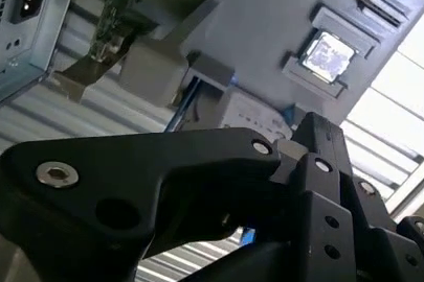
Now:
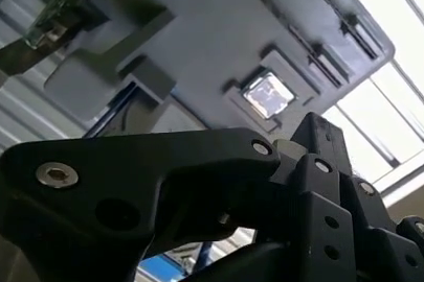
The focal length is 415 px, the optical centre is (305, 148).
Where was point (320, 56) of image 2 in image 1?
out of view
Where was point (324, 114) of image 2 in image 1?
[388, 63]
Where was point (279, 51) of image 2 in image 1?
[327, 7]
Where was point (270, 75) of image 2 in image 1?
[325, 35]
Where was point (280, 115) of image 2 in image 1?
[343, 75]
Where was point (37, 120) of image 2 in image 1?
hidden
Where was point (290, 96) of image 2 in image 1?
[350, 52]
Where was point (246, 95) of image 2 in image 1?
[305, 63]
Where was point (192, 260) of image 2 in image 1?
hidden
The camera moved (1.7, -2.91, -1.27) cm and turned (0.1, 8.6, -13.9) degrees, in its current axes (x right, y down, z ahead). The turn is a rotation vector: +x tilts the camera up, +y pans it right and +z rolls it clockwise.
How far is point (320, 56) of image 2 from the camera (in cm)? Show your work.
In image 1: out of view, so can't triangulate
Depth ≈ 33.8 cm
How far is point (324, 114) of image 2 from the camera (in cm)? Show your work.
In image 1: (388, 63)
Lens distortion: small
Without the rotation = (388, 63) rotated by (-0.1, -8.6, 13.9) degrees = (343, 80)
Shift in y = 80 − 114 = -34 px
Pixels from centre = 80 − 148 = -68 px
Depth = (focal length × move down − pixels from centre × move ahead) / shift = (415 × (-2.91) − (-68) × (-1.27)) / (-34) = (-1207.65 − 86.36) / (-34) = -1294.01 / (-34) = 38.1 cm
